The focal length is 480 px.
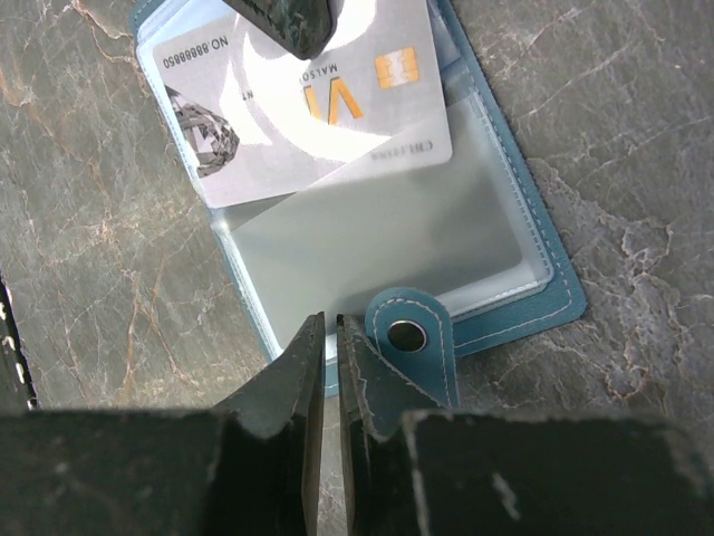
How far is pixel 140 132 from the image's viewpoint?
187mm

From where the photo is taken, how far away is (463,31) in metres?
0.132

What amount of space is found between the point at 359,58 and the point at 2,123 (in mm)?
195

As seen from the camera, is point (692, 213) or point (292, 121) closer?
point (692, 213)

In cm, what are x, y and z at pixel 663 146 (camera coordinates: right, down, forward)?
(7.3, -2.9, 11.7)

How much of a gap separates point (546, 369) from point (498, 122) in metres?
0.068

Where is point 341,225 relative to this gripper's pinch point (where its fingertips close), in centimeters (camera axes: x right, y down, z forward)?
(0.4, -3.1, 0.1)

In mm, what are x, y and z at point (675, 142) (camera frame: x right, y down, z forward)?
(75, -29, 116)

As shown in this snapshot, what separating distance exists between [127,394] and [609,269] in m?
0.196

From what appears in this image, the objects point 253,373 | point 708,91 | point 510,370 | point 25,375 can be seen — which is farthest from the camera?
point 25,375

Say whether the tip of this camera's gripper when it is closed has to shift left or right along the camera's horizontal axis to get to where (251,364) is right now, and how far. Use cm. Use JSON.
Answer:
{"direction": "left", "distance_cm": 3.1}

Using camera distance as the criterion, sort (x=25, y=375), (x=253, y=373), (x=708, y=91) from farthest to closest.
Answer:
(x=25, y=375) → (x=253, y=373) → (x=708, y=91)

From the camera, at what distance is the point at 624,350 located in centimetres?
12.6

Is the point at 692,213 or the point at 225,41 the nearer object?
the point at 692,213

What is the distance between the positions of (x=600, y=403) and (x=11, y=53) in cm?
27.6

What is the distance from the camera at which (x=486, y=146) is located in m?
0.131

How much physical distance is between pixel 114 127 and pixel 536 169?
16.3cm

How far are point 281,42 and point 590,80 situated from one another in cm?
8.0

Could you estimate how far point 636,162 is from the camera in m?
0.120

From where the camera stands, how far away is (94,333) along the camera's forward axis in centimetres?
21.4

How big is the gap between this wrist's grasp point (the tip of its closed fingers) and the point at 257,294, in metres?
0.036

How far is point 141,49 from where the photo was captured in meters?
0.165

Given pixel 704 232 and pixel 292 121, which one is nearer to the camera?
pixel 704 232

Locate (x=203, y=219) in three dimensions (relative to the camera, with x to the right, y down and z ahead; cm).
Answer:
(-5.8, -1.8, 17.9)

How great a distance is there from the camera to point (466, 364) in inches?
5.67

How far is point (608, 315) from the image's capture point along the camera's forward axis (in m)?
0.127

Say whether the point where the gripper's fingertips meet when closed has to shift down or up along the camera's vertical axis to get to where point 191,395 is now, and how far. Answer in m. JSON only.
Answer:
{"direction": "down", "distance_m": 0.035}
